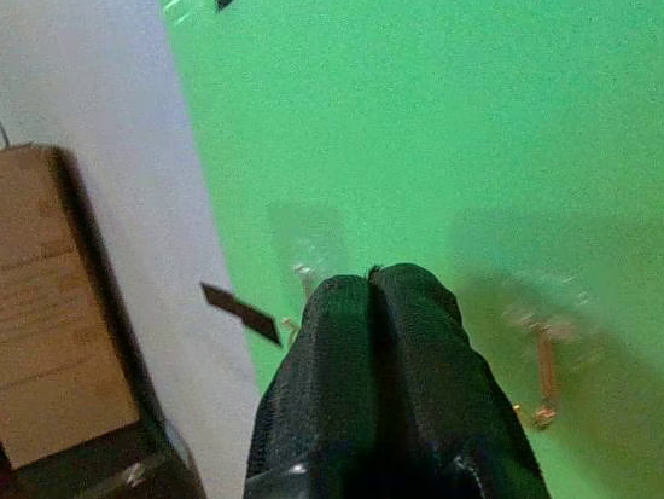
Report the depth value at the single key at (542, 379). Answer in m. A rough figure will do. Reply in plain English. Looking through the camera, the single key at (542, 379) is about 0.12 m away.
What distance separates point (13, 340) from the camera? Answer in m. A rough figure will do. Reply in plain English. In camera coordinates, point (13, 340) has a depth of 0.59 m.
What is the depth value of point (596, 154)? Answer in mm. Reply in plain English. The distance between the lens and point (596, 154) is 90 mm.
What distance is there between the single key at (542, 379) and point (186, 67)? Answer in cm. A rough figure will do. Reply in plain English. The actual distance between the single key at (542, 379) and point (186, 67) is close to 21 cm.
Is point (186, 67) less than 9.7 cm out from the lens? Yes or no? no
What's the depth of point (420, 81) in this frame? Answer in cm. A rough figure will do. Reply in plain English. The range from the camera to point (420, 81) is 12 cm.
